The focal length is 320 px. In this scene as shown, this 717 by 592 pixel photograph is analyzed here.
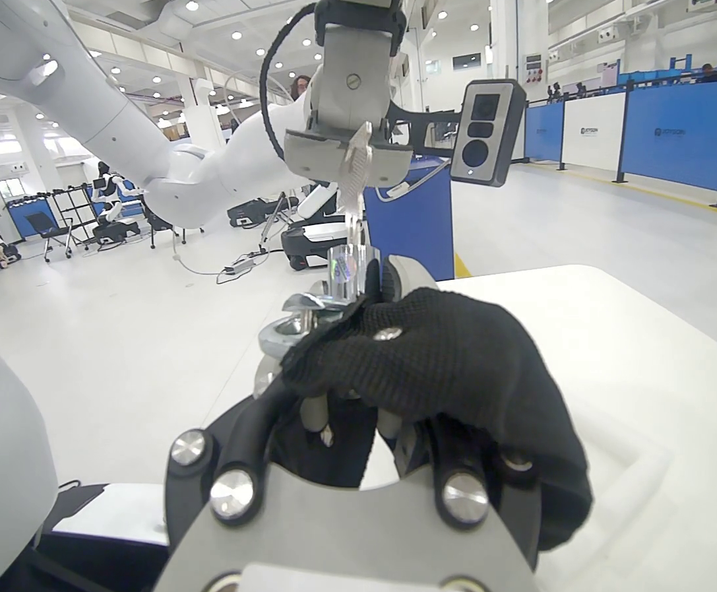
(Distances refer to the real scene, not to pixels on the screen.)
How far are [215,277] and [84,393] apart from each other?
60.73 inches

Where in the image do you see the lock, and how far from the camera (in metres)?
(347, 270), 0.102 metres

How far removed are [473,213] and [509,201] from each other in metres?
0.584

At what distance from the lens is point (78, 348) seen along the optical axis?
6.676 feet

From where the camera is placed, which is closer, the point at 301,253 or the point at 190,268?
the point at 301,253

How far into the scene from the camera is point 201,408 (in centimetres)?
147.3

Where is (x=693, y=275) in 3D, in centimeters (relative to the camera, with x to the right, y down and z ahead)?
(194.0, -11.7, 179.4)

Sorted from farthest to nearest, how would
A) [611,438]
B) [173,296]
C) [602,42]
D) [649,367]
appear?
[602,42]
[173,296]
[649,367]
[611,438]

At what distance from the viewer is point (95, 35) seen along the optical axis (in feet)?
13.075

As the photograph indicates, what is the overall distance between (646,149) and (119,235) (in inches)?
277.07

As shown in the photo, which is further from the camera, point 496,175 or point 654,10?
point 654,10

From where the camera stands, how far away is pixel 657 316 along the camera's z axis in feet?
1.687

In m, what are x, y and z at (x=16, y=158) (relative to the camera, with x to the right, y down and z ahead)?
(-5.277, -2.110, 4.178)

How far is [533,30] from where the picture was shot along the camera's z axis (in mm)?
4175

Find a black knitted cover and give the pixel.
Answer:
[440,356]

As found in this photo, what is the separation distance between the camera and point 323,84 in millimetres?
176

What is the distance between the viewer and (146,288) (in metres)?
2.877

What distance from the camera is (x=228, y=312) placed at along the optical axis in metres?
2.313

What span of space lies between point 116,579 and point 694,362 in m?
1.020
